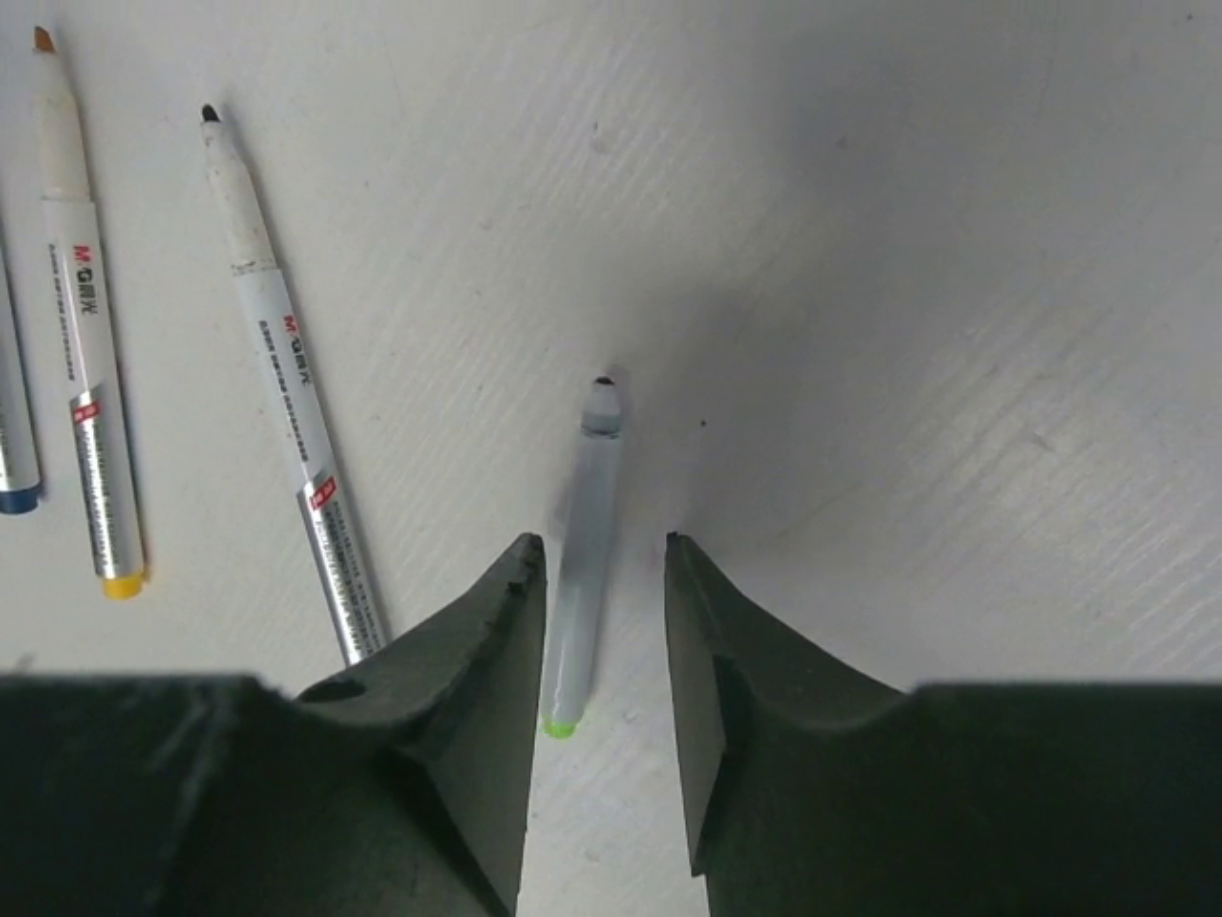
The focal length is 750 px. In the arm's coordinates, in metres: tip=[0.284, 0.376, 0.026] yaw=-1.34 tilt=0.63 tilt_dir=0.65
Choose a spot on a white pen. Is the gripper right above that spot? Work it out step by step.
White pen: at (273, 323)
Spot straight below the gripper: (615, 540)
Error right in the image: about -0.073 m
Error up in the image: about 0.043 m
Image right, in the arm's axes = (cos(yaw), sin(yaw)) = (cos(-1.34), sin(-1.34)) = (0.229, -0.973)
Image up, in the arm's axes = (-sin(yaw), cos(yaw)) = (0.973, 0.229)
Move = error right * image right + error up * image up = -0.073 * (0.229, -0.973) + 0.043 * (0.973, 0.229) = (0.025, 0.081) m
Goal = tip + move = (0.284, 0.376) + (0.025, 0.081) = (0.309, 0.457) m
Distance to move = sqrt(0.025^2 + 0.081^2) = 0.085 m
Lined up (within 0.02 m)? 0.085 >= 0.02, so no
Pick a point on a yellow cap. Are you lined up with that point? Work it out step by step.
Yellow cap: at (125, 587)
Spot straight below the gripper: (615, 540)
Error right in the image: about -0.132 m
Error up in the image: about -0.029 m
Image right, in the arm's axes = (cos(yaw), sin(yaw)) = (cos(-1.34), sin(-1.34)) = (0.229, -0.973)
Image up, in the arm's axes = (-sin(yaw), cos(yaw)) = (0.973, 0.229)
Move = error right * image right + error up * image up = -0.132 * (0.229, -0.973) + (-0.029) * (0.973, 0.229) = (-0.058, 0.122) m
Goal = tip + move = (0.284, 0.376) + (-0.058, 0.122) = (0.226, 0.498) m
Distance to move = sqrt((-0.058)^2 + 0.122^2) = 0.135 m
Lined up (within 0.02 m)? 0.135 >= 0.02, so no
